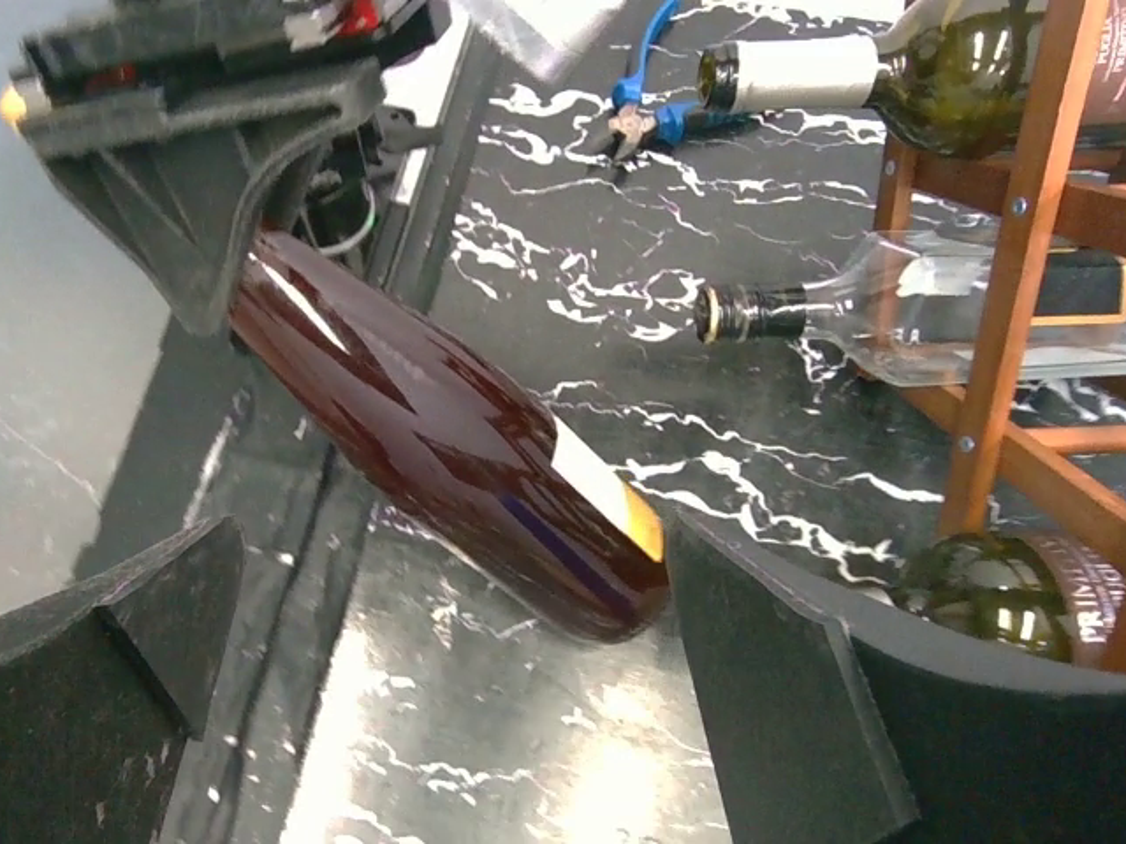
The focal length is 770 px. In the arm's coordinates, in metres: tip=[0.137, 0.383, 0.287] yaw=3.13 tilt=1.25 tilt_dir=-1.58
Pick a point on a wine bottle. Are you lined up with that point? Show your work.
Wine bottle: pixel (1118, 317)
Where the gripper would land if lowered straight down: (461, 656)
Offset right in the image ~ 0.306 m
Offset up in the image ~ 0.138 m
Image right, in the arm's axes = (cos(yaw), sin(yaw)) = (cos(3.13), sin(3.13)) = (-1.000, 0.012)
Image up, in the arm's axes = (-sin(yaw), cos(yaw)) = (-0.012, -1.000)
Move = offset right * image right + offset up * image up = 0.306 * (-1.000, 0.012) + 0.138 * (-0.012, -1.000) = (-0.308, -0.134) m
Target = tip + move = (0.137, 0.383) + (-0.308, -0.134) = (-0.171, 0.249) m
Length of the move = sqrt((-0.308)**2 + (-0.134)**2) = 0.336 m
Lined up (within 0.02 m)? 0.336 >= 0.02, so no
